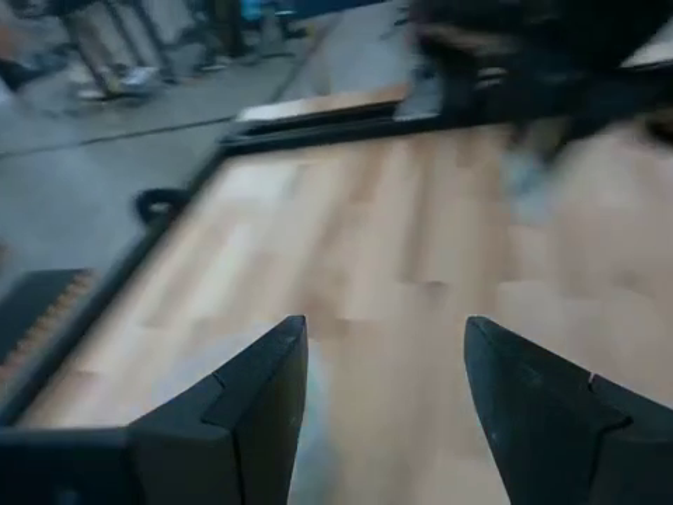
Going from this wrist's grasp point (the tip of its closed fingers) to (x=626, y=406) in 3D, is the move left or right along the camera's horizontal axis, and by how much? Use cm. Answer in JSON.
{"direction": "right", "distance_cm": 2.9}

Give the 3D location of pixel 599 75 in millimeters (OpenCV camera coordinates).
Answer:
(141, -95, 239)

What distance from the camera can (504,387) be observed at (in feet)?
0.27

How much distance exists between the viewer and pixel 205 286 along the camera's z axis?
19.04 inches

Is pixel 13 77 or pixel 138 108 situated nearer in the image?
pixel 138 108

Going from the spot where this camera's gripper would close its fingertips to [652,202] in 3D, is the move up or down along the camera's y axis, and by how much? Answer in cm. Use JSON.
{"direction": "up", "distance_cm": 6.5}

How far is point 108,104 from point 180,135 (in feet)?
5.03

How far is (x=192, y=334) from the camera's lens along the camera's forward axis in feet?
1.43

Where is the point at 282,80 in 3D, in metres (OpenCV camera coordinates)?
(-0.405, -1.293, 3.432)

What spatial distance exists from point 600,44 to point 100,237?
2587 mm

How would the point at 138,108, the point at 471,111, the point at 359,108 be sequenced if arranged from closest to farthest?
the point at 471,111, the point at 359,108, the point at 138,108

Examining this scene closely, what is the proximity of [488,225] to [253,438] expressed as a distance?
0.41m

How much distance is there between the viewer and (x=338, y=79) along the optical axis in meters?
2.84

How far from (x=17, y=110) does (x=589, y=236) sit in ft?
19.17

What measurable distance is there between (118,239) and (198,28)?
2.27 m

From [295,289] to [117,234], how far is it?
225.2 centimetres

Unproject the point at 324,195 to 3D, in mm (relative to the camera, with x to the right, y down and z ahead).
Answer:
(-14, -69, 554)

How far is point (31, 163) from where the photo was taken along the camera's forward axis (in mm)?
3582

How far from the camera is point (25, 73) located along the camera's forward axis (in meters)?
4.61

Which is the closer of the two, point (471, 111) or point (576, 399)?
point (576, 399)

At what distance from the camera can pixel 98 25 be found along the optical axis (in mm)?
3827

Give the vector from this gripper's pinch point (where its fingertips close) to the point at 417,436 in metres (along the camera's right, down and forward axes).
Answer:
(0.041, 0.102, 0.190)

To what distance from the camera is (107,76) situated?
13.077 ft

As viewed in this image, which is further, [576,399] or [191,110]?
[191,110]

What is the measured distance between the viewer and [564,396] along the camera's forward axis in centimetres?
6.6

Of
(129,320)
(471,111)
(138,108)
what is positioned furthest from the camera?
(138,108)

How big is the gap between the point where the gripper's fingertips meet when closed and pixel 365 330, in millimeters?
274
